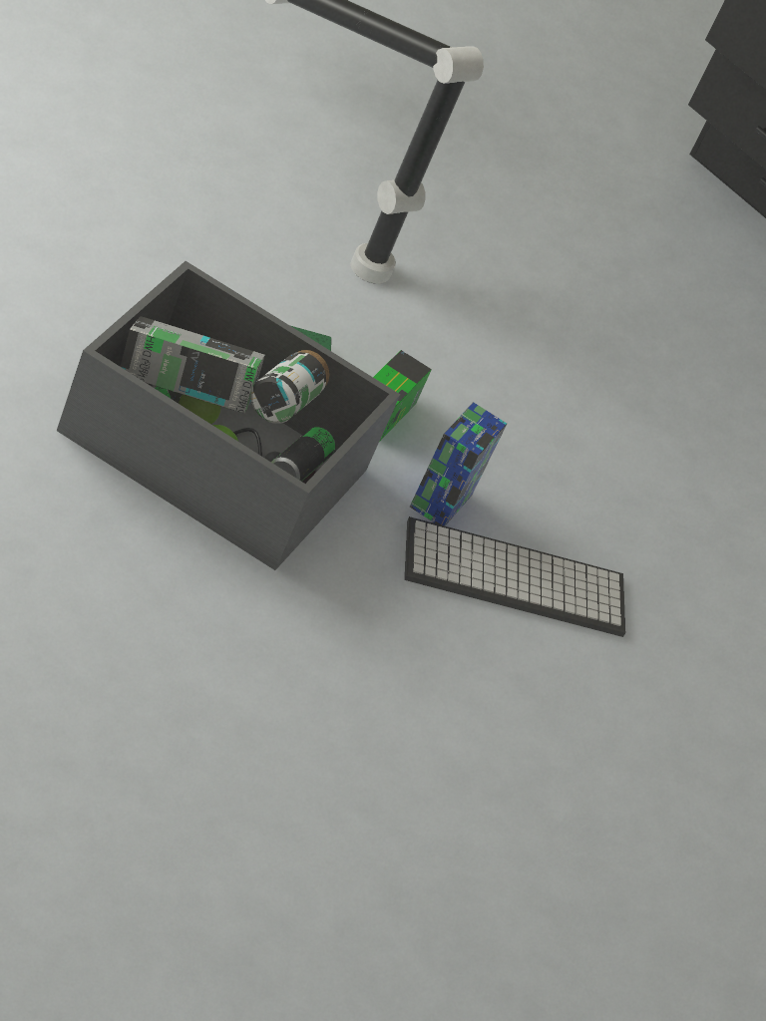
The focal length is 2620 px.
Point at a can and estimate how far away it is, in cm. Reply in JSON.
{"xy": [306, 453], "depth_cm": 397.8}
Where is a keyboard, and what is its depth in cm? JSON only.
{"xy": [515, 576], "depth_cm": 405.6}
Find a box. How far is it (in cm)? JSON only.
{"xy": [458, 465], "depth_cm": 402.3}
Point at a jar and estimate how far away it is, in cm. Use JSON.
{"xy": [289, 386], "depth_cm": 390.2}
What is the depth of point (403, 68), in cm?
496.2
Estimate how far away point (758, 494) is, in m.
4.42
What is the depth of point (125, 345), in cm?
400.3
